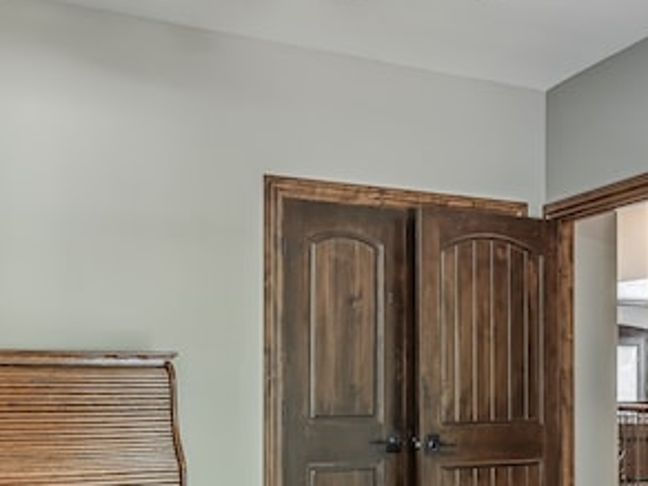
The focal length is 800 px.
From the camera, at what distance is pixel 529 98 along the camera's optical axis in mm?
4307

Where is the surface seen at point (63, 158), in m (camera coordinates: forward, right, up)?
(3.27, -1.05, 0.33)

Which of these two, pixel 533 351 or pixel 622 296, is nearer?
pixel 533 351

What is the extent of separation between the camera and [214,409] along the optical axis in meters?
3.34

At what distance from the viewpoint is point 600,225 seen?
4381 mm

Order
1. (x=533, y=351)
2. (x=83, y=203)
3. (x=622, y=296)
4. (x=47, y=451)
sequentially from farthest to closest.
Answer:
(x=622, y=296) → (x=533, y=351) → (x=83, y=203) → (x=47, y=451)

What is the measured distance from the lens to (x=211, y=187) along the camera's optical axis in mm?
3508

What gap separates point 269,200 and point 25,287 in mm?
1104

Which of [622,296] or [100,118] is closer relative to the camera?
[100,118]

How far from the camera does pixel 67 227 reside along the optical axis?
323cm

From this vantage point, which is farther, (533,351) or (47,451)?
(533,351)

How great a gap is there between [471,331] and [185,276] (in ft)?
4.56

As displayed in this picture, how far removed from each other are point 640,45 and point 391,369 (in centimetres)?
183

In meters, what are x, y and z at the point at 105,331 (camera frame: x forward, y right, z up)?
(3.22, -0.89, -0.37)

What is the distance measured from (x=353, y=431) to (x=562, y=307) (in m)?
1.32

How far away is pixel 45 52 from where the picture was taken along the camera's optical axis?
3317 mm

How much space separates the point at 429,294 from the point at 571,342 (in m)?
0.94

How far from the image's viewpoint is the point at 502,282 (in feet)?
12.8

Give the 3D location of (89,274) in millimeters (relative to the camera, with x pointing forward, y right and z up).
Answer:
(3235, -954, -133)

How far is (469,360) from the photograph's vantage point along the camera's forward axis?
3771 mm

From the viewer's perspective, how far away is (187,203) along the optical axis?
3.45 metres

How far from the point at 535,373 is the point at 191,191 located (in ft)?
6.22

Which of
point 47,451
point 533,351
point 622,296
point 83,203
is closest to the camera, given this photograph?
point 47,451
